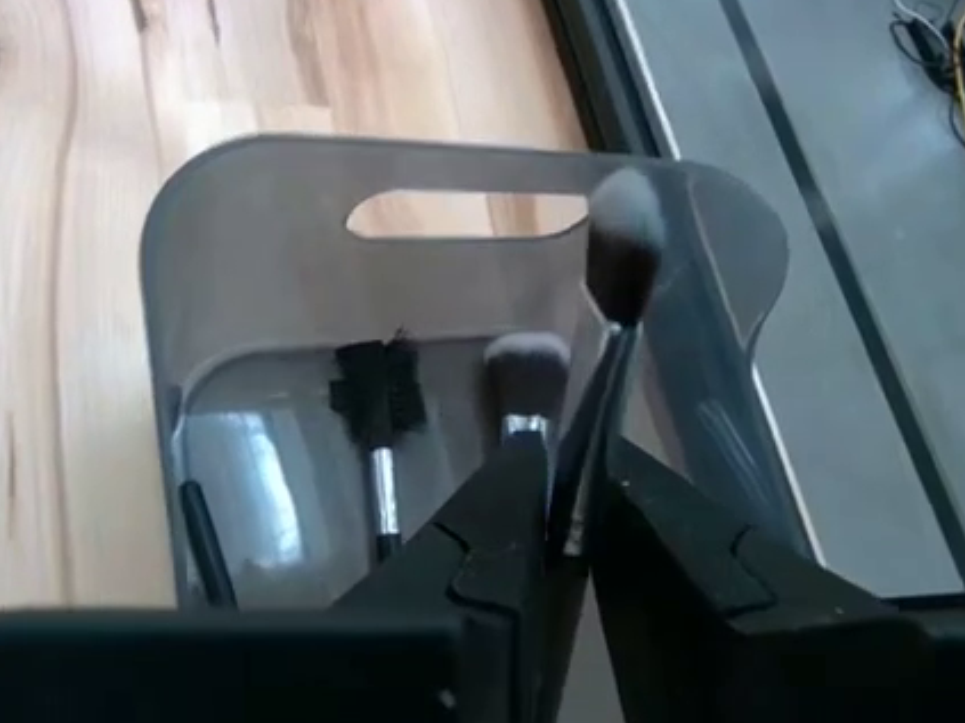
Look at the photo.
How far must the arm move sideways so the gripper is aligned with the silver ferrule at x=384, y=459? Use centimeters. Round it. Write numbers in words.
four centimetres left

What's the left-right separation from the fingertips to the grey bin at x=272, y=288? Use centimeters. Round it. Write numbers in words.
six centimetres left

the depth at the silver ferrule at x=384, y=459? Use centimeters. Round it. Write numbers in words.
nineteen centimetres

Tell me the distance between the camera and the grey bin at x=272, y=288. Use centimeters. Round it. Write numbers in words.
seventeen centimetres

